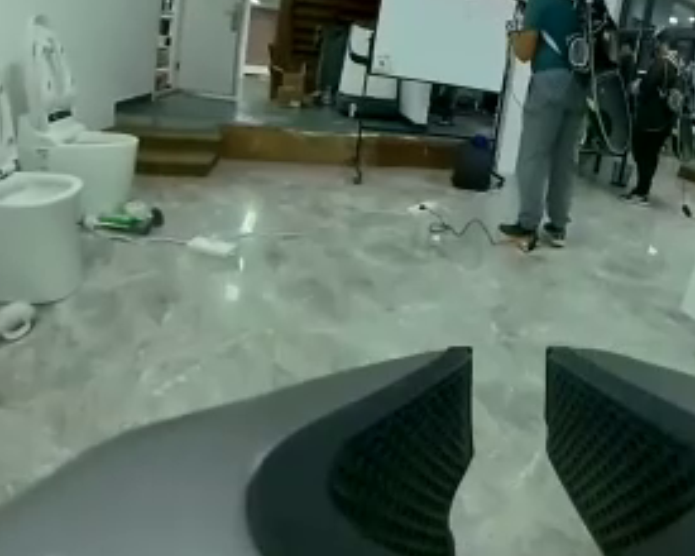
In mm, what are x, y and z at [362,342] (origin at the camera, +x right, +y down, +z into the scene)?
(46, 216, 1360)

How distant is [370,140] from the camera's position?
3.174m

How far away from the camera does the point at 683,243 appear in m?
1.945

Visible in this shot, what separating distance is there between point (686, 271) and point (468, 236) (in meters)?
1.322

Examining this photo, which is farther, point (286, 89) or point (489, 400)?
point (286, 89)

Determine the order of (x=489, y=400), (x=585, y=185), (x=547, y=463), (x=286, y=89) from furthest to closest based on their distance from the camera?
(x=286, y=89) > (x=585, y=185) > (x=489, y=400) > (x=547, y=463)

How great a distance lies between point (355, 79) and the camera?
368.0 cm

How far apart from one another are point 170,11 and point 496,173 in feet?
13.668

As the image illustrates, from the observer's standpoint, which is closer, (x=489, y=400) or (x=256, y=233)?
(x=489, y=400)

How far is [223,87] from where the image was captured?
173.02 inches

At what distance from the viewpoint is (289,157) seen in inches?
126.09

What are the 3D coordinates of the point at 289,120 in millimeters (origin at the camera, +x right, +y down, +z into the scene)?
(-594, -1390, 3457)

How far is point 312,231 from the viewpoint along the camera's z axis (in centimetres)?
211.1

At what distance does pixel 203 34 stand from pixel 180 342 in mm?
4188

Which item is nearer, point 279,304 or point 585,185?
point 279,304

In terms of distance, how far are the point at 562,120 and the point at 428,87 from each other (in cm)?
189.0

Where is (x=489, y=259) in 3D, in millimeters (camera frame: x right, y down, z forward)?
(692, -77, 1847)

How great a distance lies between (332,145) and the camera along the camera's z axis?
10.423 ft

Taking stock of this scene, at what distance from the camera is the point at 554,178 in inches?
71.47

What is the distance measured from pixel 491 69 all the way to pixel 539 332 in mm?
2367

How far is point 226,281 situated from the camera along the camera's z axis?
65.65 inches

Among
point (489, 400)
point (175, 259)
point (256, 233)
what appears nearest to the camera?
point (489, 400)

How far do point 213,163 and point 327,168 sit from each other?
0.877 metres
